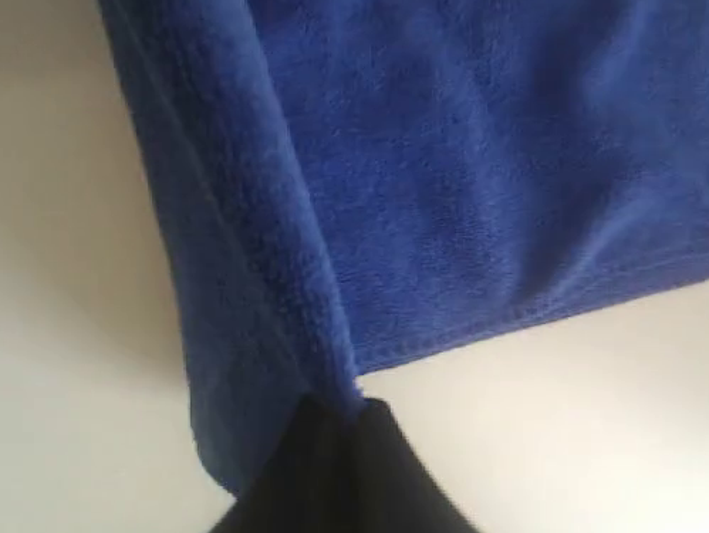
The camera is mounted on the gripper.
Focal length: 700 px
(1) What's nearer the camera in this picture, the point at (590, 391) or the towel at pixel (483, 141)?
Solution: That would be the towel at pixel (483, 141).
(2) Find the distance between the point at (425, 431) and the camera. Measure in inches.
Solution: It's about 8.6 in away.
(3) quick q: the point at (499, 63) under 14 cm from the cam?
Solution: nope
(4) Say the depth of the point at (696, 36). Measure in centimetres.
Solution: Roughly 22.3 cm.
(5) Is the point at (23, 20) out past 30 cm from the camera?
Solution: nope
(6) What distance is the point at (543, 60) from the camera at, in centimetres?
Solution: That's 20.3 cm.
